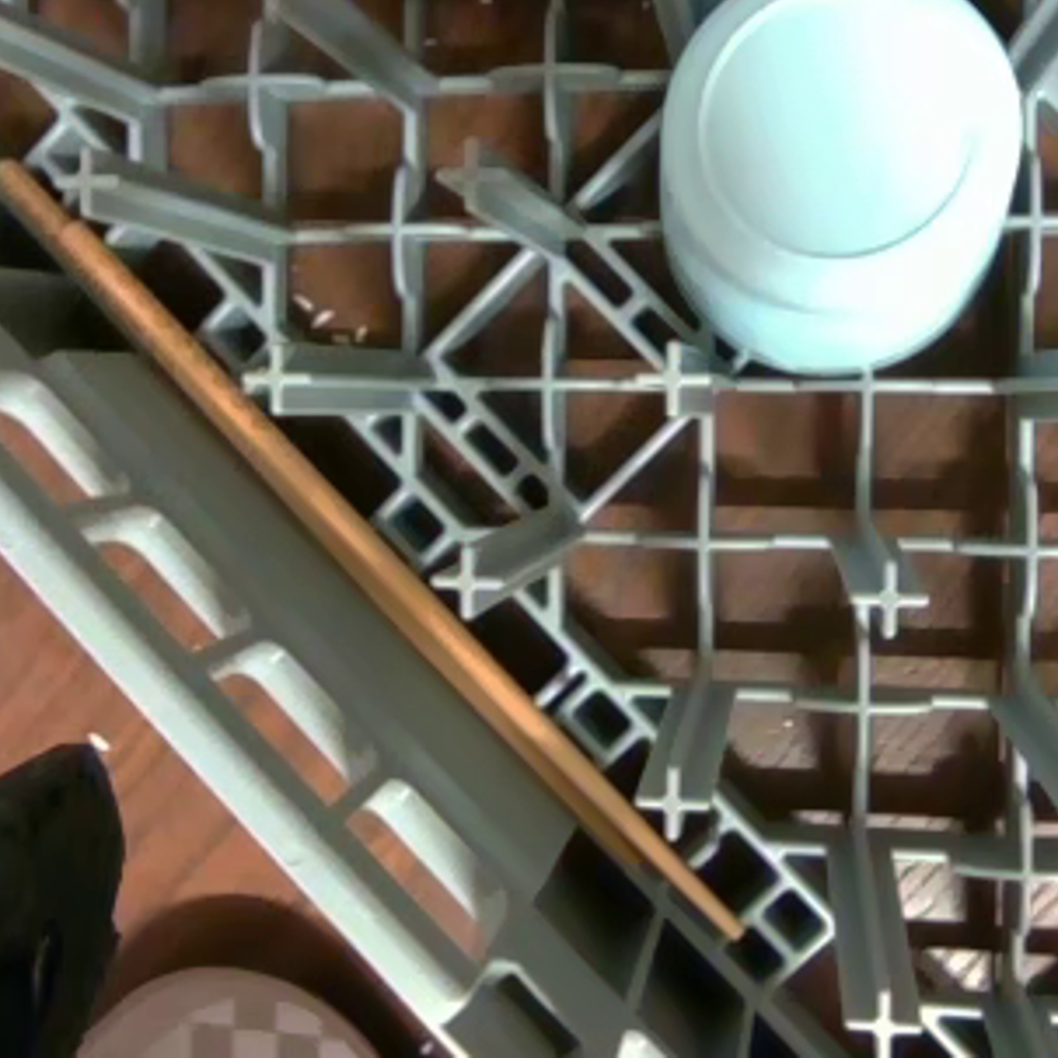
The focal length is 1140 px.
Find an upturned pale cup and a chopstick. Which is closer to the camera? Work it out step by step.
Upturned pale cup: at (839, 151), depth ~ 17.8 cm
Chopstick: at (375, 556), depth ~ 27.6 cm
Comparison: 17.8 < 27.6
Closer: upturned pale cup
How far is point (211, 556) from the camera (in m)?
0.247
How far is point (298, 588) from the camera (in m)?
0.263
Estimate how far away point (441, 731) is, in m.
0.263
